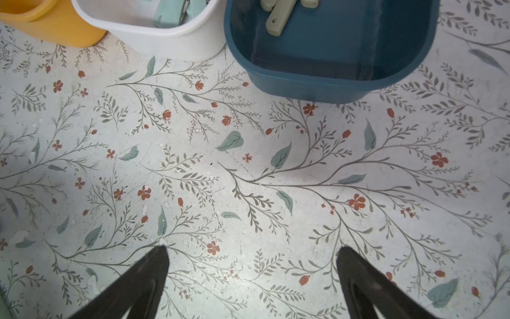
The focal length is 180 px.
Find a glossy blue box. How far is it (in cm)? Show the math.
Position in the image: (317, 82)
Endpoints: (230, 51), (428, 51)
Span in pixels = 428 - 230 = 198 px
True span ~ 15.0 cm
Distance = focal length * true span / span in pixels = 180 * 15.0 / 198 = 13.6 cm
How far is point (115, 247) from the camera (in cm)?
22.0
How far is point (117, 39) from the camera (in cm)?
24.9
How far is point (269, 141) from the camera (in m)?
0.209
